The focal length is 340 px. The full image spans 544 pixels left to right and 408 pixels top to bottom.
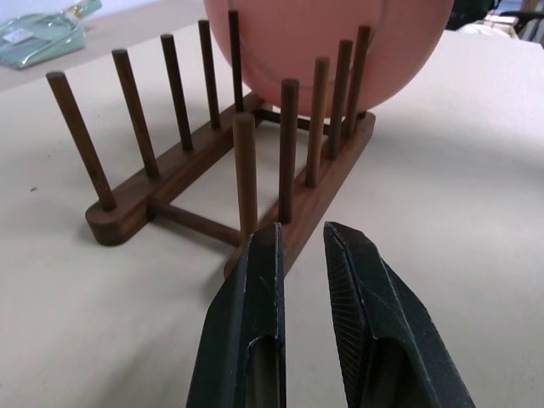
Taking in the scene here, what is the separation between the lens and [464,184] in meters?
0.240

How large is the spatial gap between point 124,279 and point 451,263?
0.178 m

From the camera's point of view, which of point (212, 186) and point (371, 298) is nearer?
point (371, 298)

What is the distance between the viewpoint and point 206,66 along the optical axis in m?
0.238

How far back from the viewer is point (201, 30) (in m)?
0.226

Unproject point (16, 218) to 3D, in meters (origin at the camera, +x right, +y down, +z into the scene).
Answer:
(-0.163, 0.009, 0.212)

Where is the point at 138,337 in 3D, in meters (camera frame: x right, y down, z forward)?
(-0.061, 0.061, 0.152)

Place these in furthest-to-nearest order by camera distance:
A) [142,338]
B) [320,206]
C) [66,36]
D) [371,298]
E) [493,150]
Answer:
[66,36], [493,150], [320,206], [142,338], [371,298]

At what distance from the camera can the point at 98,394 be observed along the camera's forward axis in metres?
0.133

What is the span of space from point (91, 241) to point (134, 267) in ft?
0.124

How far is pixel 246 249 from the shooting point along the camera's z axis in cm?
8.2

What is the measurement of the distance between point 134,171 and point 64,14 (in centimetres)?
43.2

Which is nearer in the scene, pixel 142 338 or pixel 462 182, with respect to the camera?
pixel 142 338

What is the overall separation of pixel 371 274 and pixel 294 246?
111mm

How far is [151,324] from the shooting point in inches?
6.21

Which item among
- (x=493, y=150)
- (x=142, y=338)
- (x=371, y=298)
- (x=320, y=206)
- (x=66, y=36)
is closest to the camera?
(x=371, y=298)

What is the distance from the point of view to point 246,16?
24.7 centimetres

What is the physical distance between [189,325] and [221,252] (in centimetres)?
4.7

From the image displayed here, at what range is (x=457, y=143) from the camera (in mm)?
285

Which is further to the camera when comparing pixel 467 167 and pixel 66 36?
pixel 66 36

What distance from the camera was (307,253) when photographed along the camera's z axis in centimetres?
19.3

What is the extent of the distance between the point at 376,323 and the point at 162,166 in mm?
201

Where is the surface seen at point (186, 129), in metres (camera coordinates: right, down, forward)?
(-0.060, -0.054, 0.238)
